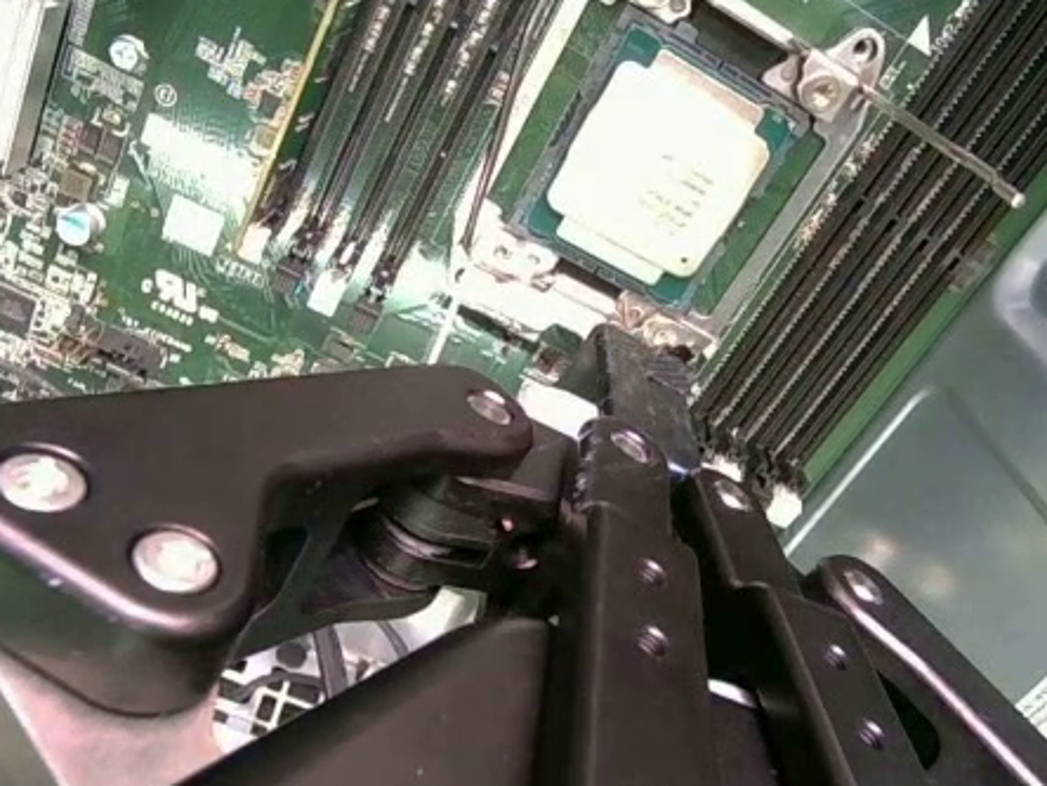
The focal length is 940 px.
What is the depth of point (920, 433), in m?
0.245
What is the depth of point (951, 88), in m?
0.217
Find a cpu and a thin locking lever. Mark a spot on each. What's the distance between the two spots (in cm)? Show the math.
Cpu: pixel (666, 161), depth ~ 21.9 cm
Thin locking lever: pixel (944, 147), depth ~ 22.3 cm
Gap in the image plane ~ 6.8 cm
Depth gap = 22.3 - 21.9 = 0.4 cm
Total distance = sqrt(gap in the image plane**2 + depth gap**2) = sqrt(6.8**2 + 0.4**2) = 6.8 cm
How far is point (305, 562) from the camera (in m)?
0.099
